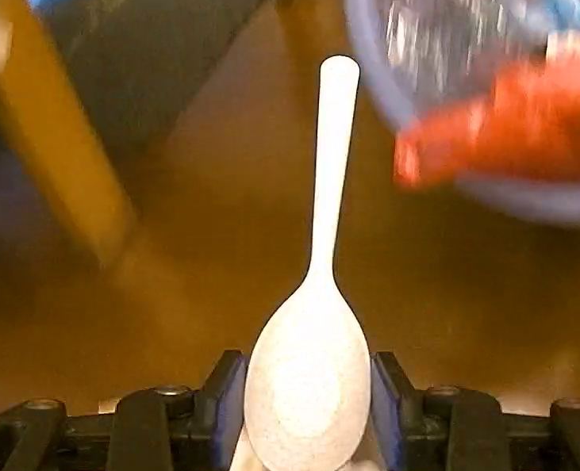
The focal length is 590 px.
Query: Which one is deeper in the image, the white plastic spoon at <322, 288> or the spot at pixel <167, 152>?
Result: spot at pixel <167, 152>
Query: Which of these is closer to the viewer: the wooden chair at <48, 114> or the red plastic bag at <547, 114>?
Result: red plastic bag
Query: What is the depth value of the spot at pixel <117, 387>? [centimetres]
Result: 38.3
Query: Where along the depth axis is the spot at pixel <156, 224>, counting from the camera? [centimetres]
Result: 47.0
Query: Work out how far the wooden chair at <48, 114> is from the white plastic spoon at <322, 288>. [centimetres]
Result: 27.4
